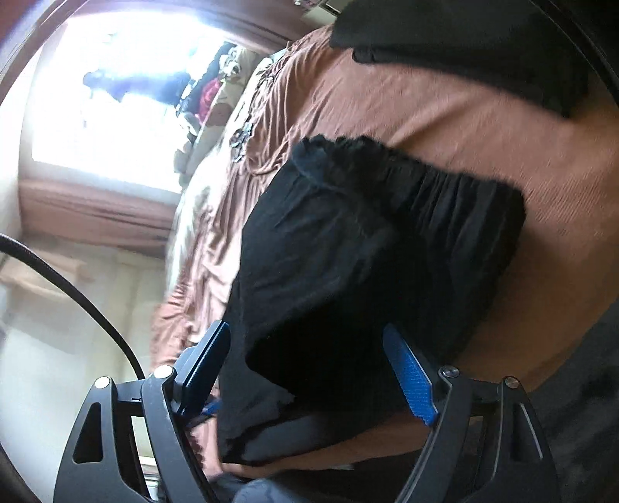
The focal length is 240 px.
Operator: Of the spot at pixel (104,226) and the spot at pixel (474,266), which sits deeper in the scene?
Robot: The spot at pixel (104,226) is more distant.
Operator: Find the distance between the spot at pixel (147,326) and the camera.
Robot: About 1.48 m from the camera.
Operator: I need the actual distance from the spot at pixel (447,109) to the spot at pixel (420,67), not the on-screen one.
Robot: 0.10 m or so.
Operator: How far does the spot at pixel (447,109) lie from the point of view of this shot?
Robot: It's about 0.18 m away.
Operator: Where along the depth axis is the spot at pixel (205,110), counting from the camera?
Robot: 1.55 m.
